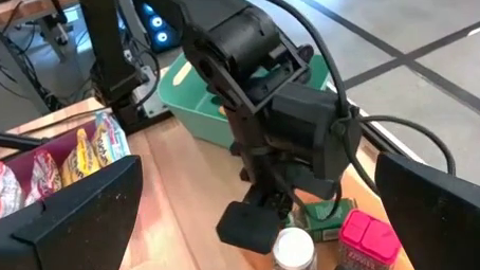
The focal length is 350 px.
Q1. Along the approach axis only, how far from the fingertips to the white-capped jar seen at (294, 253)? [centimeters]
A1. 20.1 centimeters

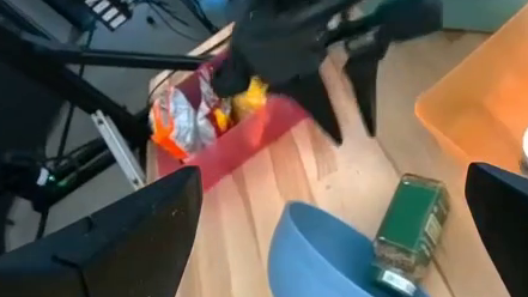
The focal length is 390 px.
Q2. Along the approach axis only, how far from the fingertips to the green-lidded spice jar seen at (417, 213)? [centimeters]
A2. 20.2 centimeters

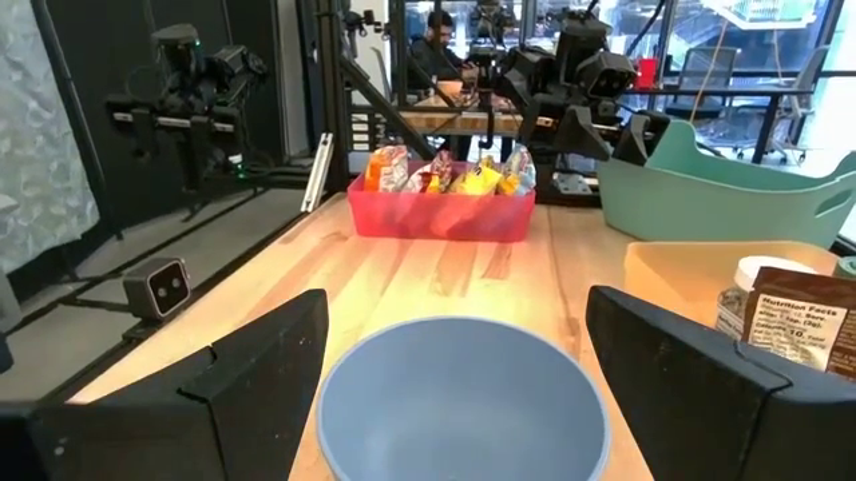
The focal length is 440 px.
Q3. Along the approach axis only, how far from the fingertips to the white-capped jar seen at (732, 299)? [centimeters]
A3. 16.4 centimeters

